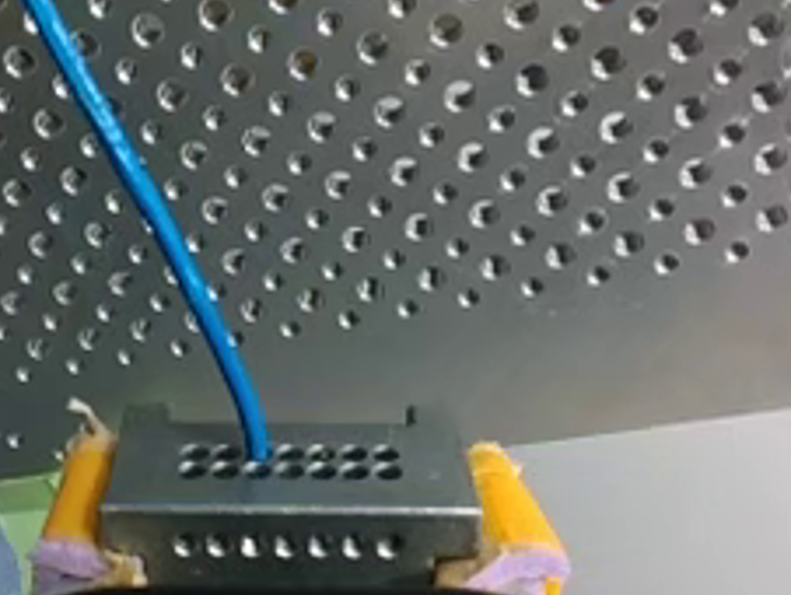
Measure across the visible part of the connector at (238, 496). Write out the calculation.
Physical size ≈ 4.0 cm
Opposite edges: (107, 495), (478, 500)
Size in the image = √((478 − 107)² + (500 − 495)²) = 371 px
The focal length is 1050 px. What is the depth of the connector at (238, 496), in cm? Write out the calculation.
Distance = focal length × physical size ÷ size in the image = 1050 × 4.0 ÷ 371 = 11.3 cm
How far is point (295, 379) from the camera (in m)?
0.368
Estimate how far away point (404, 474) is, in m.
0.116
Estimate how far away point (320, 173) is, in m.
0.317
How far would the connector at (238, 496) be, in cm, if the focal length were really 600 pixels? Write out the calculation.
Distance = focal length × physical size ÷ size in the image = 600 × 4.0 ÷ 371 = 6.5 cm
